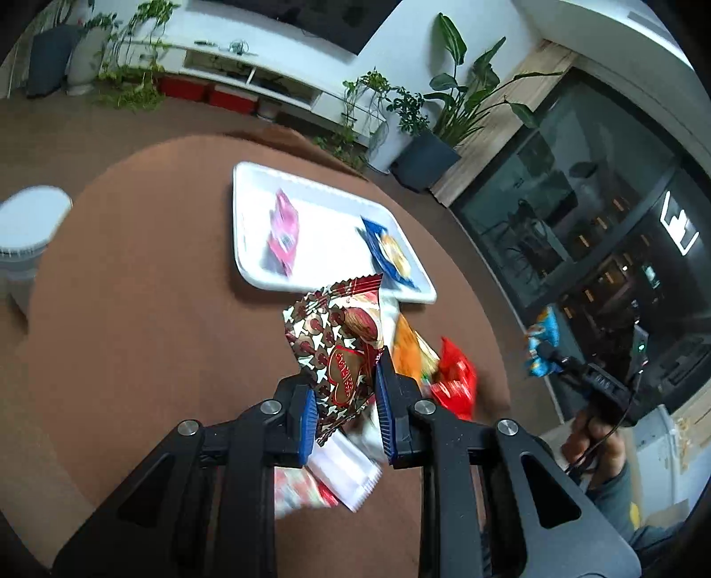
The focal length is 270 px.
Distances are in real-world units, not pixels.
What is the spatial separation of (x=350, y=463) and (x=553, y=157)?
323.8 centimetres

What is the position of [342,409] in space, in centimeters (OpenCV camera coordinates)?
(-0.2, 5.0, 10.3)

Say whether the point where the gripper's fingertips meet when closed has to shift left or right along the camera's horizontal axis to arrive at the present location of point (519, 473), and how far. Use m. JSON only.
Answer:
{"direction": "right", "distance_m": 0.042}

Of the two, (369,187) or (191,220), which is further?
(369,187)

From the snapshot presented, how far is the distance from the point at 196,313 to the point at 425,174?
230.0 cm

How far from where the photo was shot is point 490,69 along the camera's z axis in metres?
1.609

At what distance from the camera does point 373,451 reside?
193 millimetres

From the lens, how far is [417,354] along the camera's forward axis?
0.925ft

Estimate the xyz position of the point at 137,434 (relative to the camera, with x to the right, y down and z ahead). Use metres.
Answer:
(-0.144, 0.102, 0.125)

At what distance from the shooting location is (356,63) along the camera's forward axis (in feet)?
5.091

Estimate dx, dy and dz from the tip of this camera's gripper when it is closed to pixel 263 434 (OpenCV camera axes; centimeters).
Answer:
(-2.3, 0.6, -6.5)

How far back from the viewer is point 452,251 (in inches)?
81.01

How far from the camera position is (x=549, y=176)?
7.079 feet

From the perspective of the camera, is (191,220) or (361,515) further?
(191,220)

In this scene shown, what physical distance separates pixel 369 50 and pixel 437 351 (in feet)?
7.021

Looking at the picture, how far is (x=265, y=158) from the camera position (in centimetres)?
42.4

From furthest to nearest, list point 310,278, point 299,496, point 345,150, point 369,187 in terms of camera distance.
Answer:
1. point 345,150
2. point 369,187
3. point 310,278
4. point 299,496

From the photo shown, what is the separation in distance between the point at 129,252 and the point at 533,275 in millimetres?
3005

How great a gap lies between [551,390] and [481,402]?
2269mm

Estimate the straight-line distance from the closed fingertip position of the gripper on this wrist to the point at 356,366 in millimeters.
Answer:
25

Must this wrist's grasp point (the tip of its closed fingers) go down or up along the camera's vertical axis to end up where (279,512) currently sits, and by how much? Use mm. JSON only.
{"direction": "down", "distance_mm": 129}

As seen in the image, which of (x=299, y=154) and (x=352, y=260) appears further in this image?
(x=299, y=154)

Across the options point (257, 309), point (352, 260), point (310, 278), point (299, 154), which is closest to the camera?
point (257, 309)

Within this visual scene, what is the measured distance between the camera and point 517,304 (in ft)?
7.538

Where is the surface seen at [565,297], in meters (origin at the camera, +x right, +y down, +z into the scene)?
(2.138, 0.125, 2.093)

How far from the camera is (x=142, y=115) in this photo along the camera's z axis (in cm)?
99.3

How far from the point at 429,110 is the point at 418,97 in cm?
25.0
